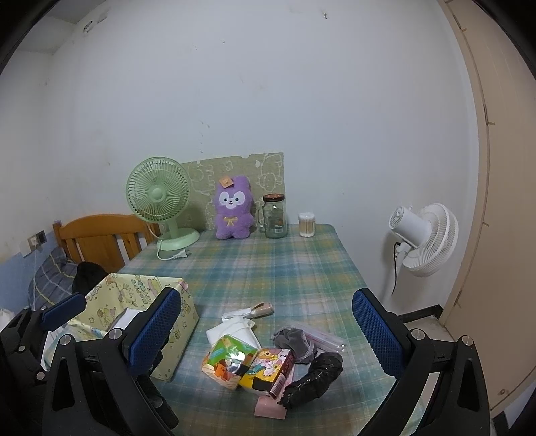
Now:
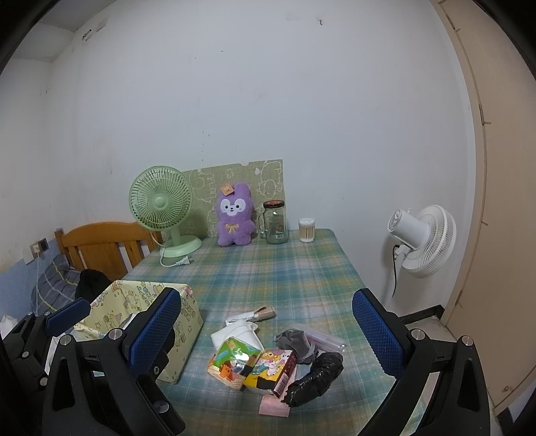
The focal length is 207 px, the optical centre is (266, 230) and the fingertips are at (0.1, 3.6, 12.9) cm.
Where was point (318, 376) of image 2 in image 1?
[316, 377]
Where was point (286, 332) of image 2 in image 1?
[284, 330]
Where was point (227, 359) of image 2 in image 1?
[222, 358]
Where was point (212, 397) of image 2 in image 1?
[205, 396]
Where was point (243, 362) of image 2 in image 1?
[239, 361]
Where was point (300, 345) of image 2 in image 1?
[299, 344]
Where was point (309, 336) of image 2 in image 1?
[308, 335]
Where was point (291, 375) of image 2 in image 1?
[288, 375]
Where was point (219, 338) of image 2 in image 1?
[214, 335]
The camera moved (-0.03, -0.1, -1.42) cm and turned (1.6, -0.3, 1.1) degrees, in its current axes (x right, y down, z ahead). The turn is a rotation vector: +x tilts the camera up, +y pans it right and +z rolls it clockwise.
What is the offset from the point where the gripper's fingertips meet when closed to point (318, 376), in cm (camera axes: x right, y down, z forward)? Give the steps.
In image 1: (316, 377)
Lens distortion: too large to triangulate
Depth ≈ 20.6 cm
Right of the camera ≈ 6.5 cm
Down from the camera ≈ 18.1 cm
From the fingertips = (right, down, depth) - fingertips = (6.5, 18.1, 20.6) - (0.1, 3.6, 12.9) = (6.4, 14.5, 7.7) cm
Is that point where the fingertips would close? no
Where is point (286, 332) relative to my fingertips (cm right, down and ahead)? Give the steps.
In image 1: (284, 330)
Lens distortion: small
With the camera's turn undone = (284, 330) rotated by (-1.6, 0.3, -1.1) degrees = (287, 337)
Shift in y = 337 - 332 = 5 px, too small to triangulate
Depth ≈ 28.8 cm
Right of the camera ≈ 3.1 cm
Down from the camera ≈ 15.5 cm
From the fingertips = (right, down, depth) - fingertips = (3.1, 15.5, 28.8) - (0.1, 3.6, 12.9) = (3.0, 11.9, 15.9) cm
Is that point where the fingertips would close? no
